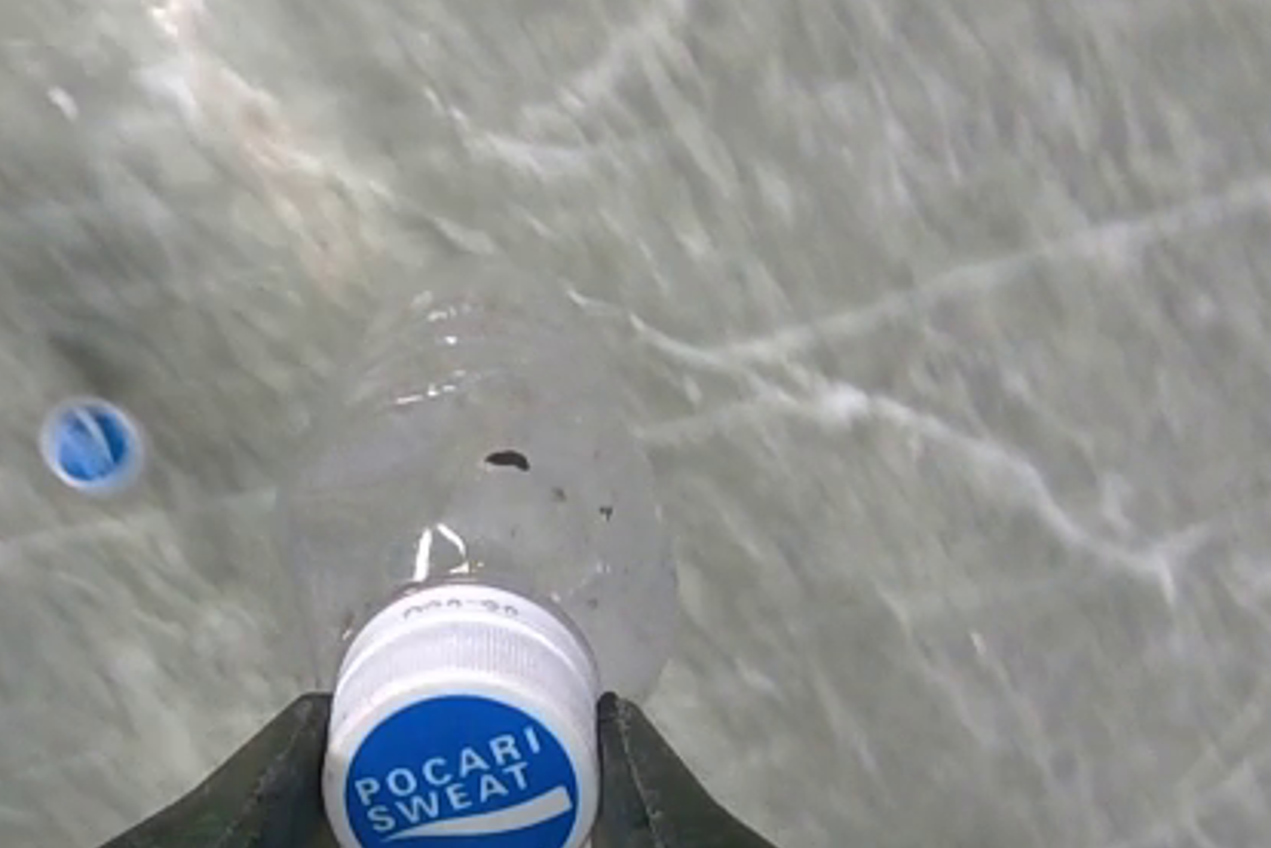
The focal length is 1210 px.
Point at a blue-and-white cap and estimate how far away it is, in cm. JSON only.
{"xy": [460, 785], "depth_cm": 12.7}
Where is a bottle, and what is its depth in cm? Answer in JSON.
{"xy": [445, 638], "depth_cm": 13.0}
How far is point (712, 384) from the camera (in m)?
0.422
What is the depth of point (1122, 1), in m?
0.429
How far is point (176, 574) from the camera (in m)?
0.405
